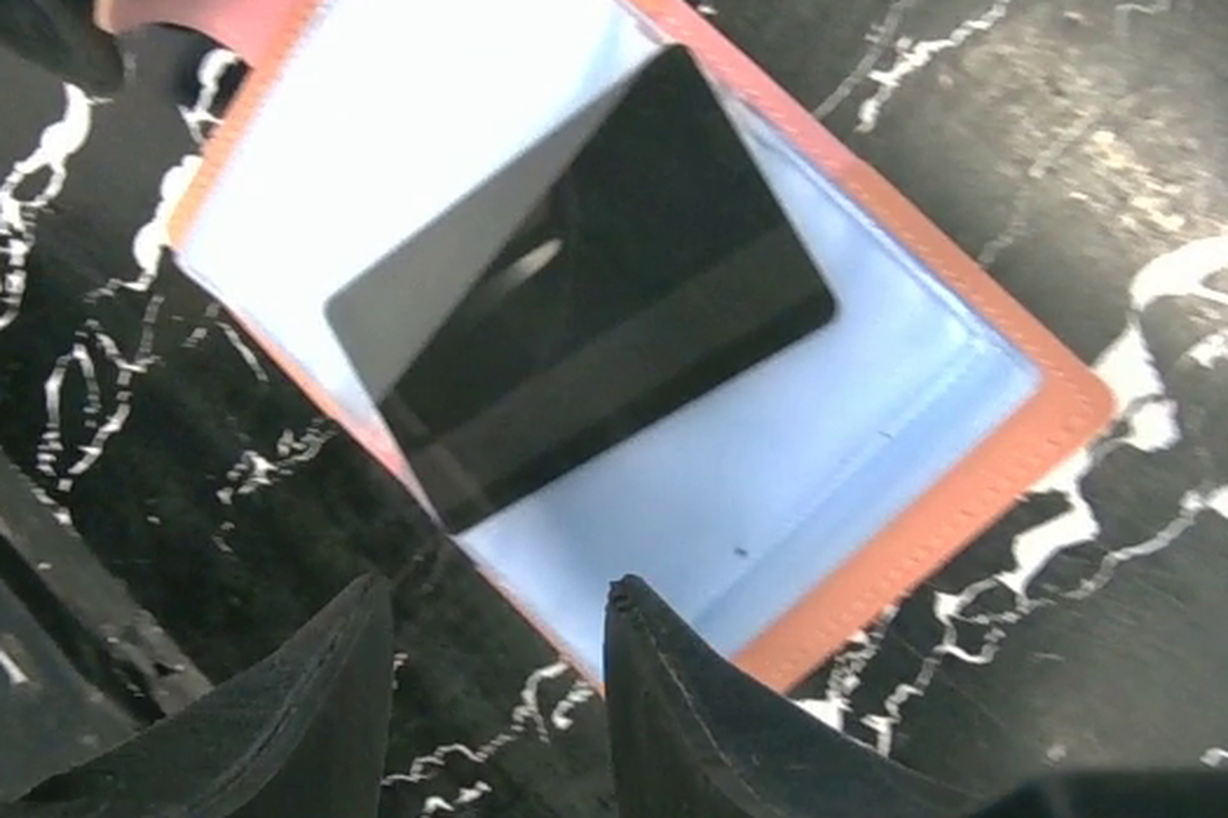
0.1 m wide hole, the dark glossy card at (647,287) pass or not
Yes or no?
Yes.

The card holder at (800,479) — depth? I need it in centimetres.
It's 18.3 cm away.

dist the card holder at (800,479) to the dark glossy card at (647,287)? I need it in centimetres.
roughly 4.4 cm

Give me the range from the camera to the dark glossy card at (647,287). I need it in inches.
About 7.3 in from the camera.

